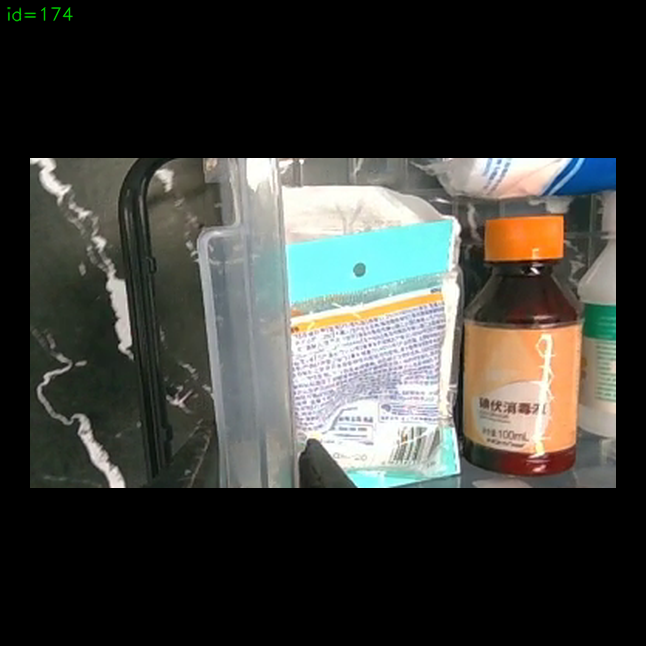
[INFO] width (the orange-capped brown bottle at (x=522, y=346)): 1.7 inches.
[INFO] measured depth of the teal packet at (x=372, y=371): 8.5 inches.
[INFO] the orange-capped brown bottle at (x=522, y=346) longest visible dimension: 3.8 inches.
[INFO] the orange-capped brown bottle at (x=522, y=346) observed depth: 8.7 inches.
